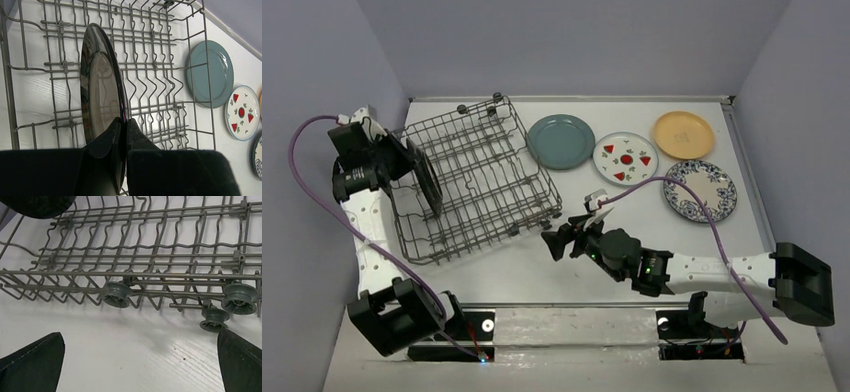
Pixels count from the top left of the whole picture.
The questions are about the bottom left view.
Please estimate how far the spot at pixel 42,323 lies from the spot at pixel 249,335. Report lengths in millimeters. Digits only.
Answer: 286
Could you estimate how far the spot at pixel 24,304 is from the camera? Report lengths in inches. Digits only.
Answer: 18.2
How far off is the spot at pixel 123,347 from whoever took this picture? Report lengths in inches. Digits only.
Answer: 14.0
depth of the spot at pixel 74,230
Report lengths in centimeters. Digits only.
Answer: 49.8
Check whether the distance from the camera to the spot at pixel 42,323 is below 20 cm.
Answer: no
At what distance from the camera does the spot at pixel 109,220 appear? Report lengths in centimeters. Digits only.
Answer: 47.1
